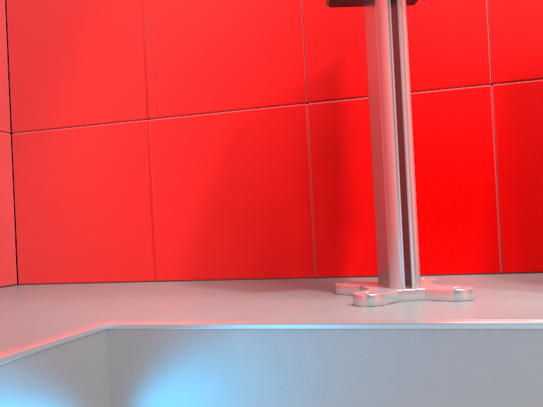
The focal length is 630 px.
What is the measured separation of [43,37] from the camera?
205cm

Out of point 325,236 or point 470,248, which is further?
point 325,236

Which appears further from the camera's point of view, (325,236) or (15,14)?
(15,14)

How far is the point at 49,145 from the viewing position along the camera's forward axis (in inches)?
80.3

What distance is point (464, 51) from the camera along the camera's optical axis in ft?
5.54

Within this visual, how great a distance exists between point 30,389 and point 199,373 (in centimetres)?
27

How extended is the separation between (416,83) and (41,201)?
1.23 m

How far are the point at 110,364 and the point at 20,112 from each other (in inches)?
50.0

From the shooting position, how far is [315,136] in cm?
180

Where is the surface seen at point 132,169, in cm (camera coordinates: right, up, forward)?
(-43, 11, 196)

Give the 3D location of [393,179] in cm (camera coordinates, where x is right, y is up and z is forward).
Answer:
(24, 5, 123)

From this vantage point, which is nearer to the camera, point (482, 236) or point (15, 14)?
point (482, 236)

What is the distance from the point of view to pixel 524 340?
0.90 meters

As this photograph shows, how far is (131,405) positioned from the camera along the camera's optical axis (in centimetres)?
107

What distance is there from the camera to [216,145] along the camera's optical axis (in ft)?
6.17

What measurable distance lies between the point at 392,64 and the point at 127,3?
1.06 m

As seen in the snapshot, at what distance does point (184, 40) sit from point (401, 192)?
960 millimetres

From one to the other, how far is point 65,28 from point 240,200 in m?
0.81

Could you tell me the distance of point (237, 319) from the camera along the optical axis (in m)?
1.08

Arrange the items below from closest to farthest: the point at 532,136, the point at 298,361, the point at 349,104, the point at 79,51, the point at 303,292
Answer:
the point at 298,361 → the point at 303,292 → the point at 532,136 → the point at 349,104 → the point at 79,51

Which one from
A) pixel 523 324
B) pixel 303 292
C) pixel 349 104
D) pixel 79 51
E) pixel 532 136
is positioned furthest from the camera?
pixel 79 51

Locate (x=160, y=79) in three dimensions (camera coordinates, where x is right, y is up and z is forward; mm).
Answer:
(-338, 378, 1935)

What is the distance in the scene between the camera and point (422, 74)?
1.72 metres
